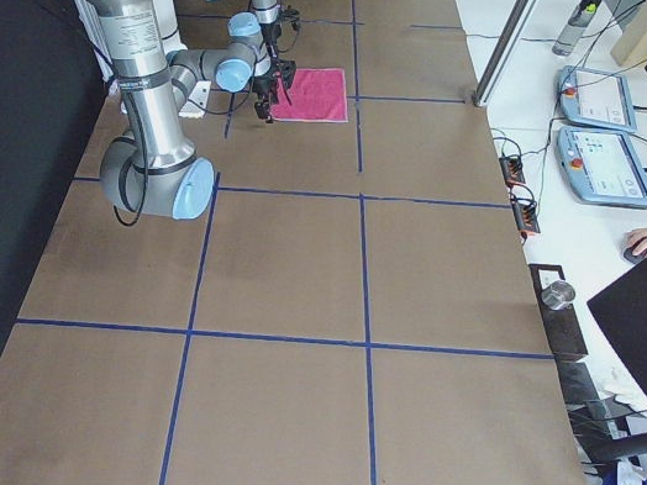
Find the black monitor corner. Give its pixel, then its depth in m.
(635, 311), 0.880 m
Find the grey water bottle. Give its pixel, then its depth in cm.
(584, 11), 162.2 cm
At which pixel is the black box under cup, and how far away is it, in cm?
(564, 336), 105.2 cm
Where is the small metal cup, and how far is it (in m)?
(557, 295), 1.077 m
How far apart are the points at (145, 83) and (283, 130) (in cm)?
69.3
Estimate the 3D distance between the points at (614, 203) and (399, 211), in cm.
67.8
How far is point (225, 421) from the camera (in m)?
0.918
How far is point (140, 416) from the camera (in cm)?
92.2
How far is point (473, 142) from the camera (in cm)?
134.9
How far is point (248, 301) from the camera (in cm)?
106.2
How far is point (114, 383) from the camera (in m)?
0.957
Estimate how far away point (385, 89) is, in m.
1.488
